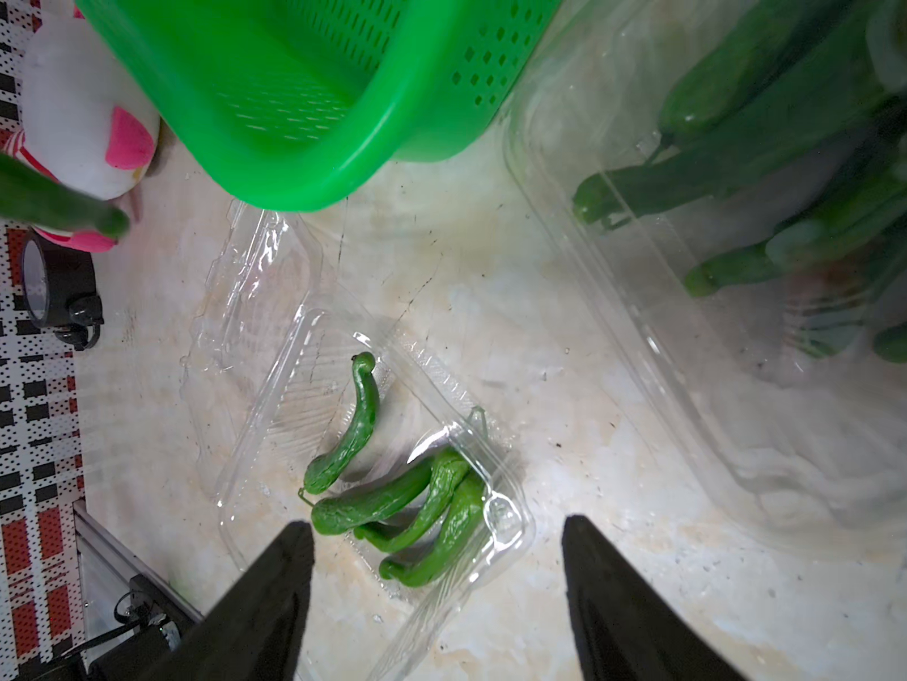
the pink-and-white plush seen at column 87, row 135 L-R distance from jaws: Left 10 inches
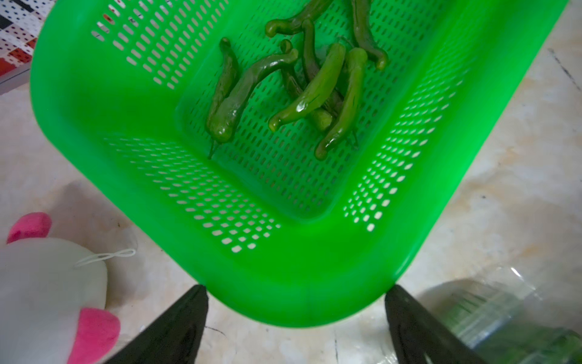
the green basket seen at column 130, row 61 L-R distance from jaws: Left 5 inches
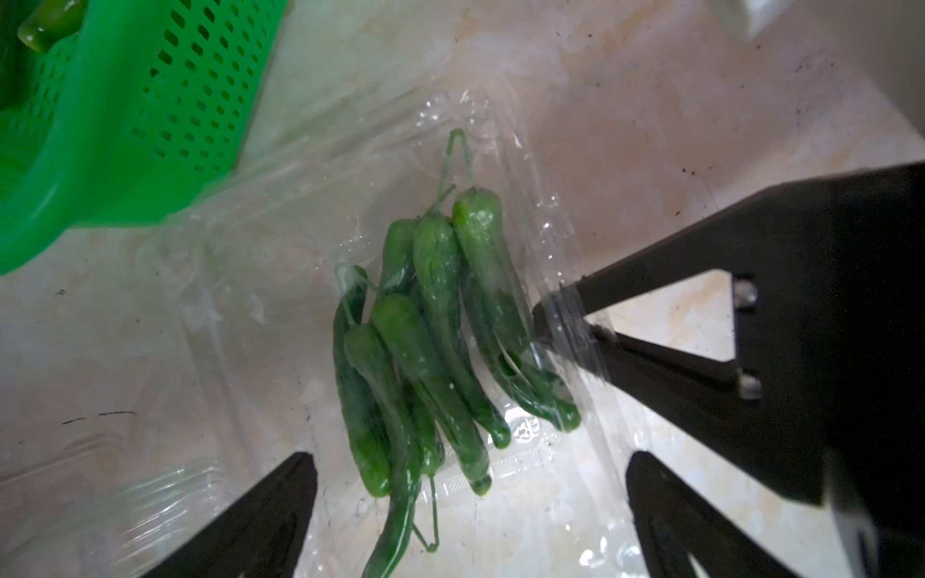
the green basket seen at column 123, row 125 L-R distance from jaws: Left 5 inches
